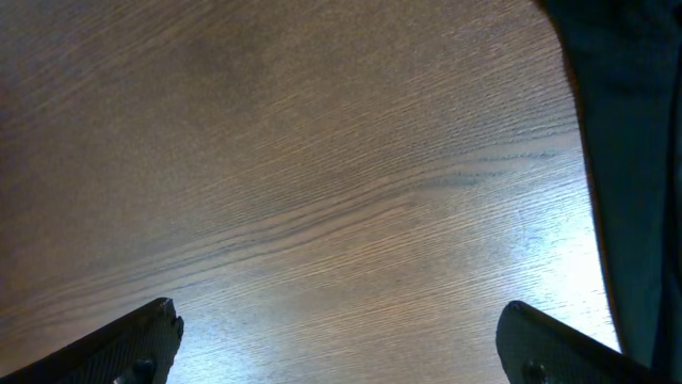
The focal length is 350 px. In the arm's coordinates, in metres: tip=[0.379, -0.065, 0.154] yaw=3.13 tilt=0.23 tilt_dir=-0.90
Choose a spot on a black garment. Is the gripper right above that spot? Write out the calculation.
Black garment: pixel (621, 33)
Spot straight below the gripper: (371, 184)
Error right in the image ~ 0.140 m
Error up in the image ~ 0.098 m
Image right, in the arm's axes = (cos(yaw), sin(yaw)) = (cos(3.13), sin(3.13)) = (-1.000, 0.012)
Image up, in the arm's axes = (-sin(yaw), cos(yaw)) = (-0.012, -1.000)
Move = error right * image right + error up * image up = 0.140 * (-1.000, 0.012) + 0.098 * (-0.012, -1.000) = (-0.141, -0.096) m
New position = tip + move = (0.379, -0.065) + (-0.141, -0.096) = (0.238, -0.161) m
Length of the move = sqrt((-0.141)**2 + (-0.096)**2) = 0.171 m
Lined up (within 0.02 m)? 0.171 >= 0.02, so no
